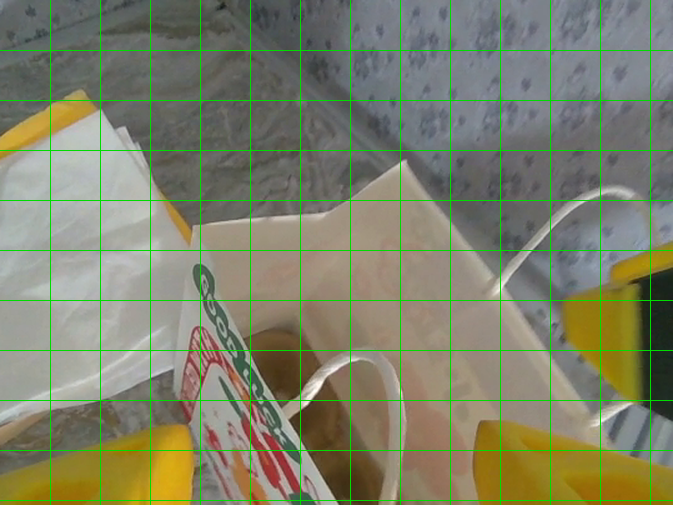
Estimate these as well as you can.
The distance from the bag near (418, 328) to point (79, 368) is 241 mm.
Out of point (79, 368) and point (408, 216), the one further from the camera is point (79, 368).
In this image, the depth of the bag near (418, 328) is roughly 281 mm.
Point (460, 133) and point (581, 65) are 157 mm apart.
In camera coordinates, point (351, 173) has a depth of 575 mm.
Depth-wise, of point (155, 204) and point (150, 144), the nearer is point (155, 204).
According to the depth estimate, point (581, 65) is 467 mm from the camera.
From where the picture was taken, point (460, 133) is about 599 mm away.
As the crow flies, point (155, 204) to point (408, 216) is 245 mm.
